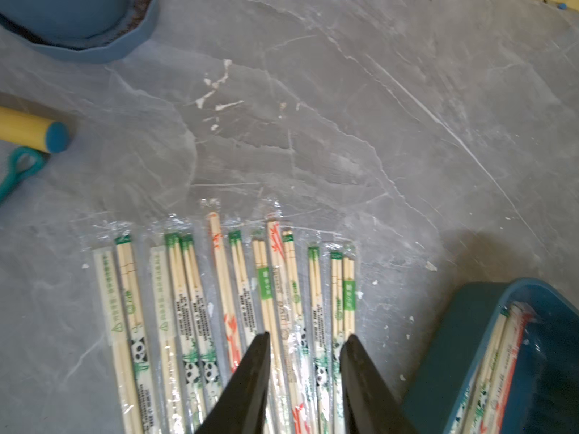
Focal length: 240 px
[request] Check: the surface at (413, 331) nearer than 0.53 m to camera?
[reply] Yes
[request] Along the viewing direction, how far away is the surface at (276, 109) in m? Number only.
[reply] 0.256
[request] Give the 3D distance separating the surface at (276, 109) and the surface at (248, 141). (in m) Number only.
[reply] 0.046
